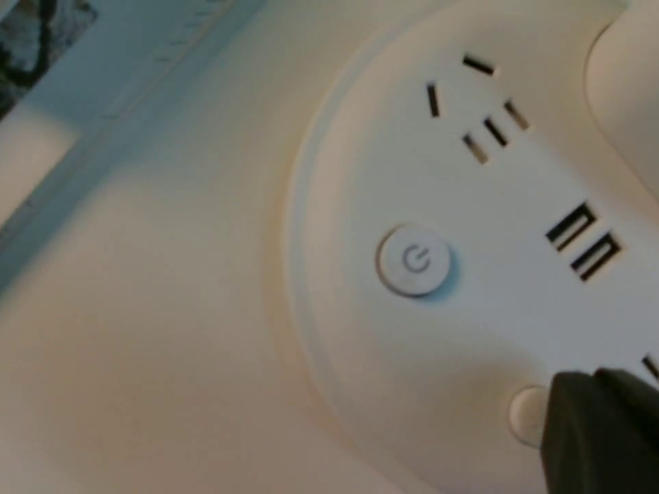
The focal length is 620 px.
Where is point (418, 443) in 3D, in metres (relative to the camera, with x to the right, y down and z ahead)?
(0.018, 0.040, 0.126)

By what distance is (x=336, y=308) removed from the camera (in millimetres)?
129

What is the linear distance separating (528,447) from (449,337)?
0.028 meters

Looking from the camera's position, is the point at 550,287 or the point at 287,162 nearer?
the point at 550,287

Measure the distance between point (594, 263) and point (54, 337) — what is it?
4.90 inches

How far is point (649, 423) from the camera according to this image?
0.290 ft

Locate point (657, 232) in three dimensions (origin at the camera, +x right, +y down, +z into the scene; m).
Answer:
(0.073, -0.003, 0.136)

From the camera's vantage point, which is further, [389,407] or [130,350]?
[130,350]

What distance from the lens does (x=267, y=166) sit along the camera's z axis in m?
0.160

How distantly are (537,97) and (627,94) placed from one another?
0.020 metres

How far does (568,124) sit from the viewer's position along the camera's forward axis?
0.454 ft

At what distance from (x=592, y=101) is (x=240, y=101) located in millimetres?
85

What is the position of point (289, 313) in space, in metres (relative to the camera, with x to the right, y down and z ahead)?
(-0.008, 0.014, 0.132)

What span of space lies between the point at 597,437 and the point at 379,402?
0.049 metres

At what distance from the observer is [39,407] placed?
0.147m

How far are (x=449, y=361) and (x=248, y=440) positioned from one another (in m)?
0.054

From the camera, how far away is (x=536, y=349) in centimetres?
13.0

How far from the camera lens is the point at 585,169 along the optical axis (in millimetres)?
137

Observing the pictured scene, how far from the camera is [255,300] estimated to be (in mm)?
155

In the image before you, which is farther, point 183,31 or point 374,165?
point 183,31

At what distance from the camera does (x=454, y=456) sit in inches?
4.97
